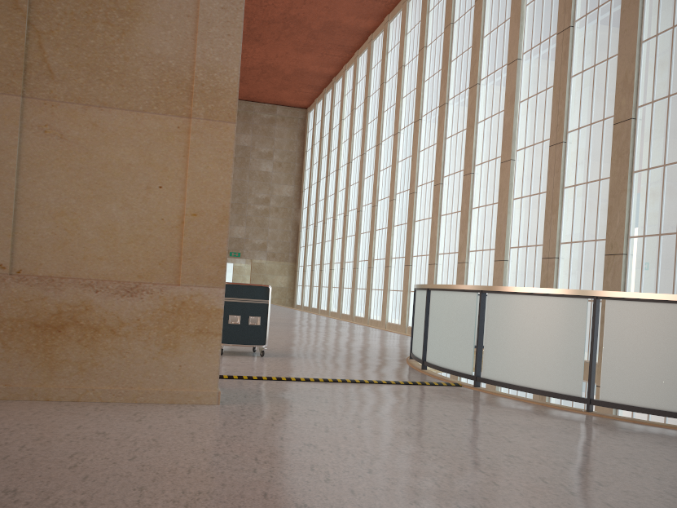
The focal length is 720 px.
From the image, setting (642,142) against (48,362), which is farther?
(642,142)

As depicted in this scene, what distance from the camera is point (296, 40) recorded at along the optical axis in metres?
47.1

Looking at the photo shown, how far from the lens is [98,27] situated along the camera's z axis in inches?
348

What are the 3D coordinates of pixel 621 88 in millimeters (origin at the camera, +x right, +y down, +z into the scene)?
(7485, -4373, 19059)

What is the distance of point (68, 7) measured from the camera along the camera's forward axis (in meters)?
8.77

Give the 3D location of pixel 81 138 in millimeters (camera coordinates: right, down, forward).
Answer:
(-3045, -1368, 8752)

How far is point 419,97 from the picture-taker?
34956mm

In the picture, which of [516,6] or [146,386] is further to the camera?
[516,6]

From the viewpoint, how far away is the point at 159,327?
8854 millimetres

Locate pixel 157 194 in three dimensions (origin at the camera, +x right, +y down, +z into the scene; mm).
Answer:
(-2207, -722, 8937)

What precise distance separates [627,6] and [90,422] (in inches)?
693

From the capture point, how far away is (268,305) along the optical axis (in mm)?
15350

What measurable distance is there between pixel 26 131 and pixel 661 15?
1561 cm

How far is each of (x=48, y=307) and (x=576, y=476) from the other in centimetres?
613

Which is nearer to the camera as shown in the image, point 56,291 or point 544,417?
point 56,291

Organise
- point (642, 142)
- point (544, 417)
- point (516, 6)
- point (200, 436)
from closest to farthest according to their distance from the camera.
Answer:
1. point (200, 436)
2. point (544, 417)
3. point (642, 142)
4. point (516, 6)

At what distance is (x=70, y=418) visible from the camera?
7.55 meters

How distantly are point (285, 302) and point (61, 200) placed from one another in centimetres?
5525

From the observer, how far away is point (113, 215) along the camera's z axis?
8.81 m

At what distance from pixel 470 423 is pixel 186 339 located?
364 cm

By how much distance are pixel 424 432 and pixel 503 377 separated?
4.03 meters

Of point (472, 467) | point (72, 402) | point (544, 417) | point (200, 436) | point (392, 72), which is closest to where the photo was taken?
point (472, 467)

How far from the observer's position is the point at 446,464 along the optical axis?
649 cm
